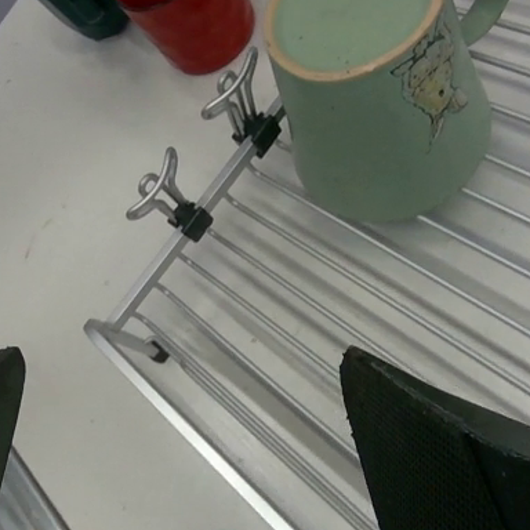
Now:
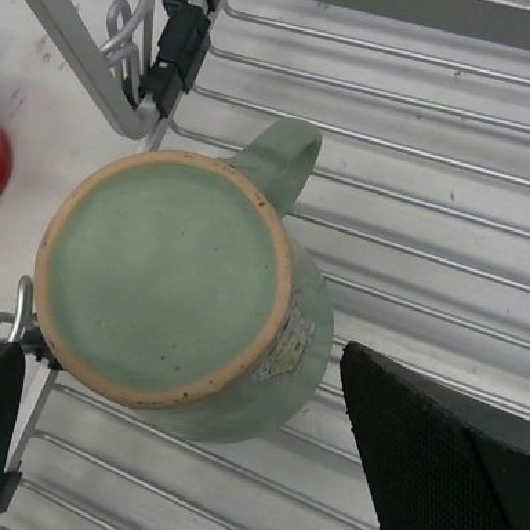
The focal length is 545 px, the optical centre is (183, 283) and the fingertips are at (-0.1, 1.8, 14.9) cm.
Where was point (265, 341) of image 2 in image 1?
[412, 41]
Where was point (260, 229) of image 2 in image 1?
out of view
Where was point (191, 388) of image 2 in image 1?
[352, 69]
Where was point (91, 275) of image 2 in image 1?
[302, 11]
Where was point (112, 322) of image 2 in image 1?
[309, 37]
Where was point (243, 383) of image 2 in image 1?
[390, 79]
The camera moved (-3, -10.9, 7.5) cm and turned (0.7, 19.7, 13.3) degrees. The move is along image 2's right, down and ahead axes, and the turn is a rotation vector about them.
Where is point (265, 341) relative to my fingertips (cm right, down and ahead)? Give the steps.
Same point in image 1: (412, 41)
Lens distortion: small
Without the rotation = (412, 41) rotated by (-0.7, -19.7, -13.3) degrees = (158, 41)
Parallax in y = 41 − 341 = -300 px
Pixels from centre = 41 − 283 = -242 px
Depth = (focal length × move down − pixels from centre × move ahead) ÷ parallax = (545 × (-10.9) − (-242) × 7.5) ÷ (-300) = (-5940.5 − (-1815)) ÷ (-300) = -4125.5 ÷ (-300) = 13.8 cm
Right of the camera = (x − centre x) × depth ÷ focal length = (265 − 183) × 13.8 ÷ 545 = 2.1 cm
Down from the camera = (y − centre y) × depth ÷ focal length = (341 − 283) × 13.8 ÷ 545 = 1.5 cm
Offset = (right, down, depth) − fingertips = (2.1, 1.5, 13.8) − (-0.1, 1.8, 14.9) = (2.2, -0.3, -1.1) cm
If I closed now, would that point be between the fingertips? maybe
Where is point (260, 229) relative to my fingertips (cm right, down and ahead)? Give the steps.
Same point in image 1: out of view, so can't triangulate
Estimated depth ≈ 14.2 cm
Right of the camera = (x − centre x) × depth ÷ focal length = (260 − 183) × 14.2 ÷ 545 = 2.0 cm
Down from the camera = (y − centre y) × depth ÷ focal length = (229 − 283) × 14.2 ÷ 545 = -1.4 cm
Offset = (right, down, depth) − fingertips = (2.0, -1.4, 14.2) − (-0.1, 1.8, 14.9) = (2.1, -3.2, -0.7) cm
If I closed now, would that point be between the fingertips? no
